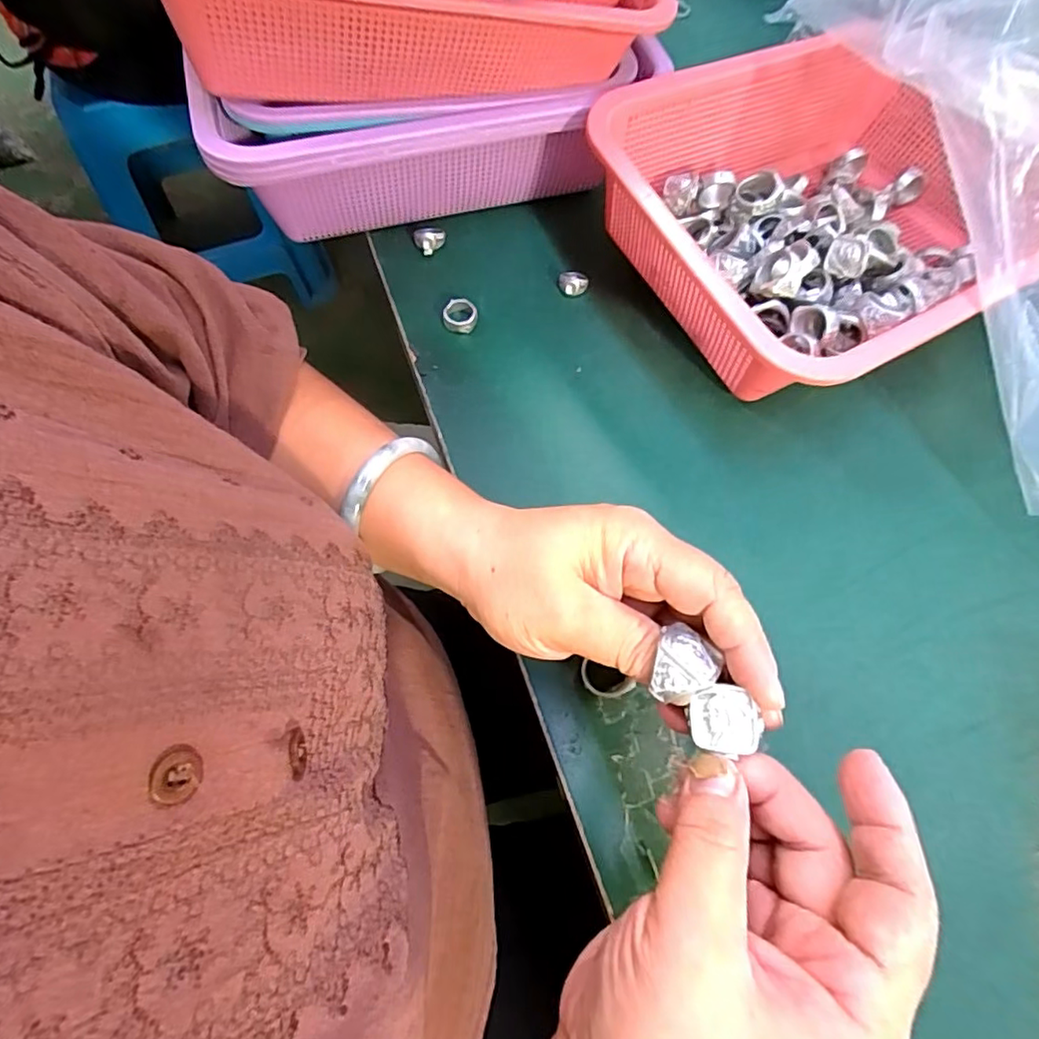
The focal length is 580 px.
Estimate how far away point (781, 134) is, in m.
0.333
